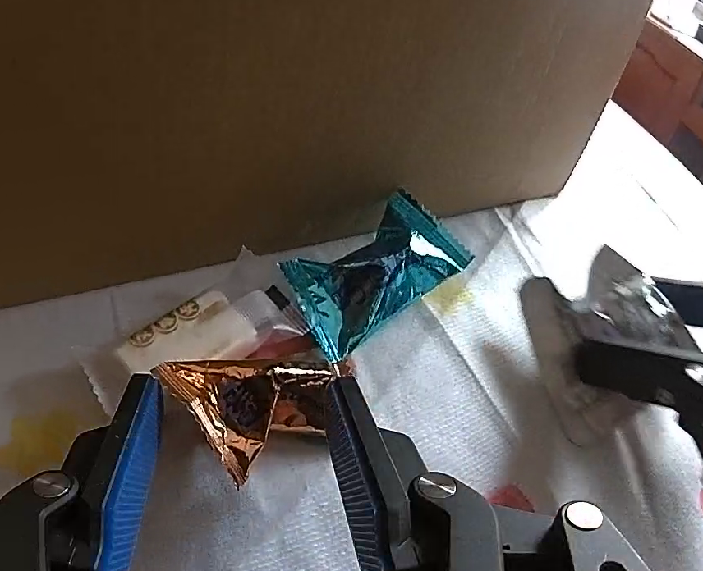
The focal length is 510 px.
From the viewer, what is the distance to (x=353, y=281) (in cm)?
15.4

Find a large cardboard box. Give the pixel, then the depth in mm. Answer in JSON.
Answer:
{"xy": [199, 89], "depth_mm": 104}

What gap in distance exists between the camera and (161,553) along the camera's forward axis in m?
0.105

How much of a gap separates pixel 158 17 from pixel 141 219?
2.30 inches

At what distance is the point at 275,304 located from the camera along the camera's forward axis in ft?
0.488

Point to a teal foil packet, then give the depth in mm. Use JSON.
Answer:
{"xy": [363, 285], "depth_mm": 154}

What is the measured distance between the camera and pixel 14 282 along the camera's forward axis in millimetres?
121

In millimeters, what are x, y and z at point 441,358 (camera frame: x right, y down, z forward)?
(30, 24, 164)

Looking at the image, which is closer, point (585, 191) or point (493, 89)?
point (493, 89)

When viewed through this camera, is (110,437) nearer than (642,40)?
Yes

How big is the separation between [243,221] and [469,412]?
0.298 feet

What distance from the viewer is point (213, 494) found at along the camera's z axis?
0.118 metres

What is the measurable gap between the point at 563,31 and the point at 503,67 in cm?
2.9

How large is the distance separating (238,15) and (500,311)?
13.6 centimetres

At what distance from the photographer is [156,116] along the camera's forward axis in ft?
0.339

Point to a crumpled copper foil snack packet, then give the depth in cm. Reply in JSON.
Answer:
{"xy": [260, 408], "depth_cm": 12.1}

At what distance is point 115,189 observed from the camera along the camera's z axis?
0.114 m

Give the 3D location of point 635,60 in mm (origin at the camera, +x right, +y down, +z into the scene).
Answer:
(745, -534, 1038)

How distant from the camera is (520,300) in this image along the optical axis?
7.39 inches

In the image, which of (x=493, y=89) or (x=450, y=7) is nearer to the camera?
(x=450, y=7)
